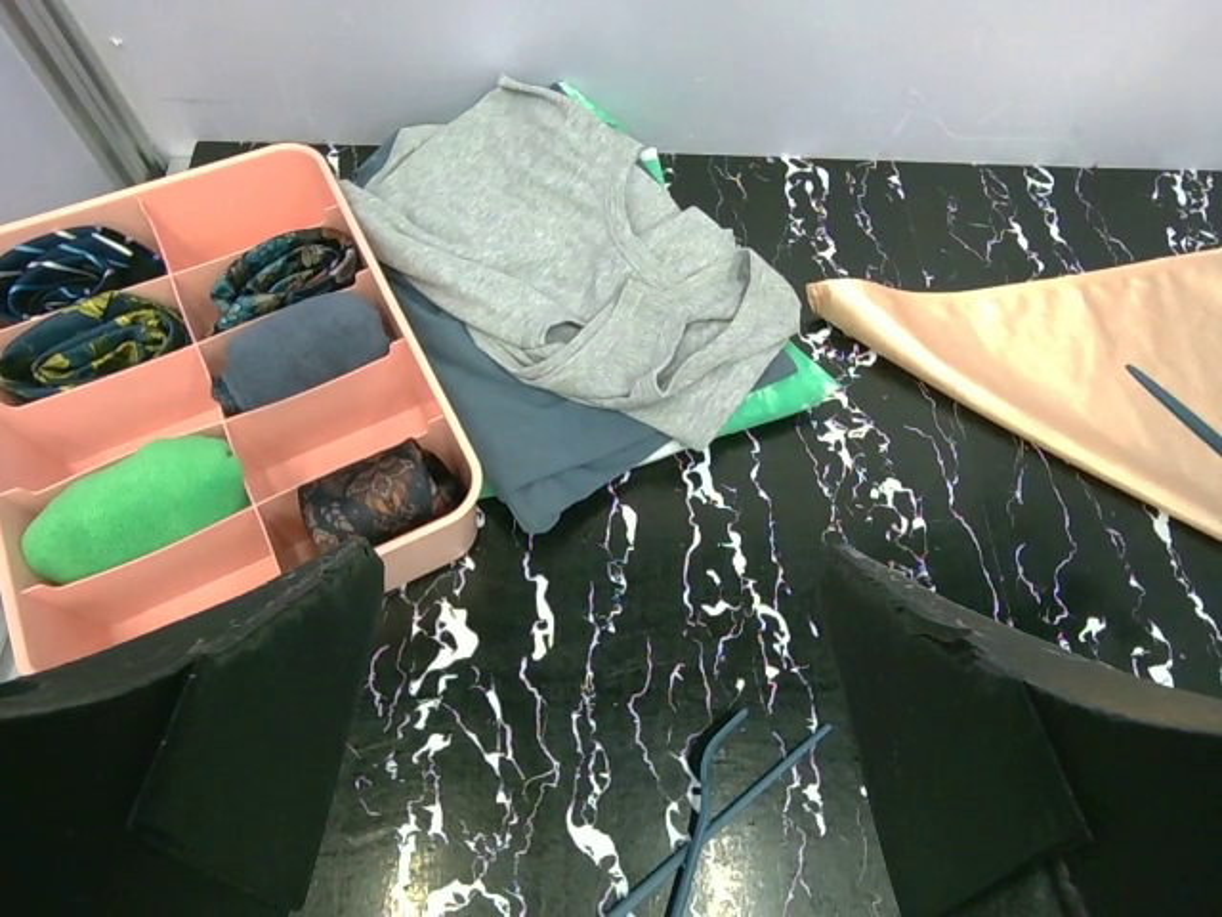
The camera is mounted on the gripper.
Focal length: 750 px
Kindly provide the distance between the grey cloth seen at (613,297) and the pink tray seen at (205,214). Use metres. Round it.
I'd say 0.28 m.
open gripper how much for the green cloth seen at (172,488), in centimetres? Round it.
About 5 cm across.
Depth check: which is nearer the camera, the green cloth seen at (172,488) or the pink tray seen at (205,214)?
Closer: the green cloth
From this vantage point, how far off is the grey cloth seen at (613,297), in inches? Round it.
20 in or so.
